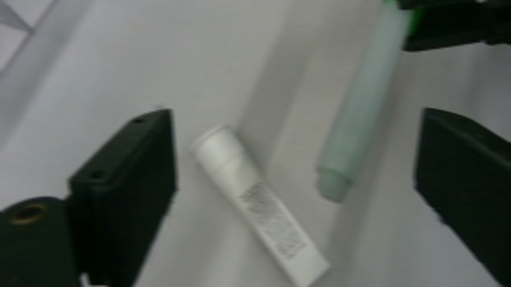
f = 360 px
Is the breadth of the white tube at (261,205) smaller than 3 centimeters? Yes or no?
Yes

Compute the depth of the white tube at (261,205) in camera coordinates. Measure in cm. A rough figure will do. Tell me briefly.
Depth: 18 centimeters.

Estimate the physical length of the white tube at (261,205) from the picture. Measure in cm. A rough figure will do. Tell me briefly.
9 centimeters end to end.

